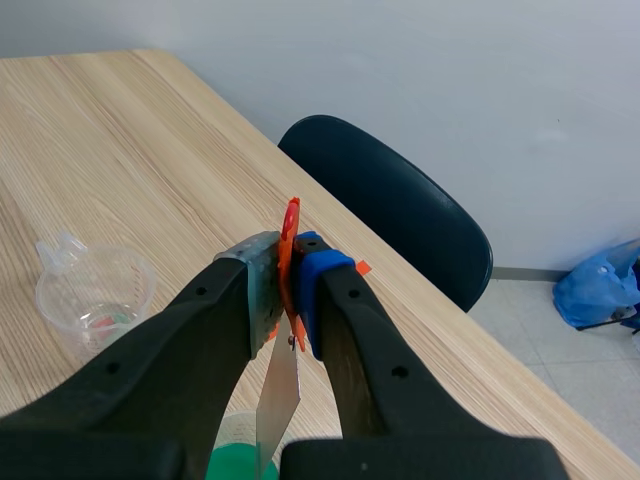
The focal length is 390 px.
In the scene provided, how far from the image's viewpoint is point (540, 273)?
5.644 ft

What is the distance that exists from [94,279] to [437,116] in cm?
91.2

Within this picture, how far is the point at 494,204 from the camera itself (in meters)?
1.34

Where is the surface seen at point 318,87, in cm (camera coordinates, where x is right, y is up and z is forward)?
(-1.8, 36.0, 93.5)

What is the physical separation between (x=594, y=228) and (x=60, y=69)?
177.5 centimetres

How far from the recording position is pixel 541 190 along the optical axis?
132.7 centimetres

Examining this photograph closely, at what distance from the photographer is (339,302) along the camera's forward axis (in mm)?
86

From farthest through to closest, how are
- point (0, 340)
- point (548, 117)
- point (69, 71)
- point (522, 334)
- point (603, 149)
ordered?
1. point (522, 334)
2. point (603, 149)
3. point (548, 117)
4. point (69, 71)
5. point (0, 340)

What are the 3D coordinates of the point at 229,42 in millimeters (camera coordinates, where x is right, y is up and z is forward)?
(-206, 417, 829)

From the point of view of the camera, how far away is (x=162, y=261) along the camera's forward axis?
1.564 feet

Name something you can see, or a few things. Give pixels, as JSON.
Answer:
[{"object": "orange clip", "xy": [289, 236]}]

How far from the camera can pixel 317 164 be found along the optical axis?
692mm

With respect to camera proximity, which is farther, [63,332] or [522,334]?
[522,334]

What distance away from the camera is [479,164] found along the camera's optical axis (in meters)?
1.20

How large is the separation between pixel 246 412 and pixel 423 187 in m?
0.43

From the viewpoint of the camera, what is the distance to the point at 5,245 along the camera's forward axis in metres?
0.43

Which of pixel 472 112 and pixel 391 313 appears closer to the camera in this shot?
pixel 391 313

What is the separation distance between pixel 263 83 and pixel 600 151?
3.534ft
